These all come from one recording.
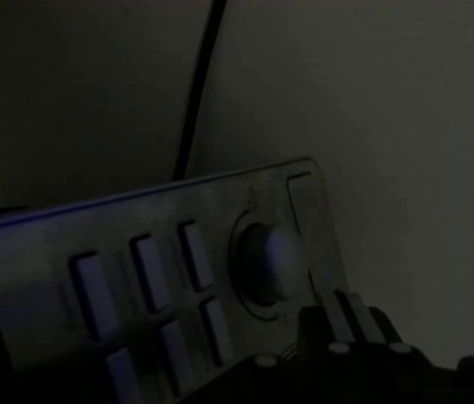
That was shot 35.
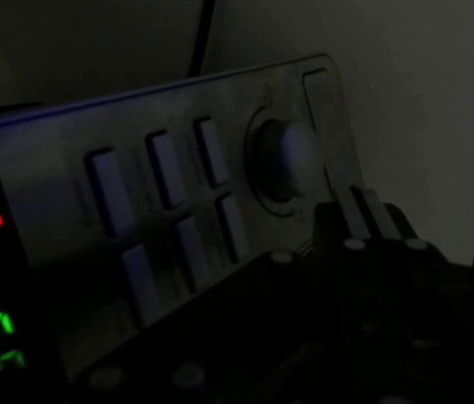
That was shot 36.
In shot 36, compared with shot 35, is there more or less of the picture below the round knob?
more
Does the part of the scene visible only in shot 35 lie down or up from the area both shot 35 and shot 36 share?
up
